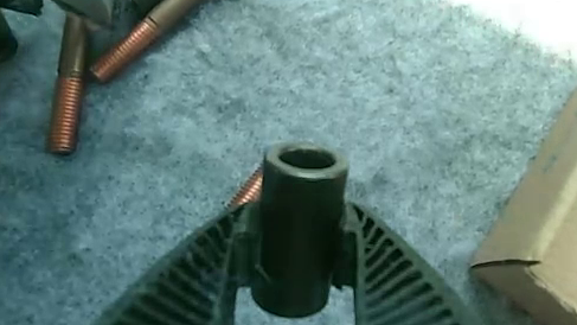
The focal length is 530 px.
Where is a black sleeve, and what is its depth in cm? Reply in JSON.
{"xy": [302, 217], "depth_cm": 11.4}
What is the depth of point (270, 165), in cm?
11.7
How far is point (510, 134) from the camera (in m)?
0.201
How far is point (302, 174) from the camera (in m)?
0.112
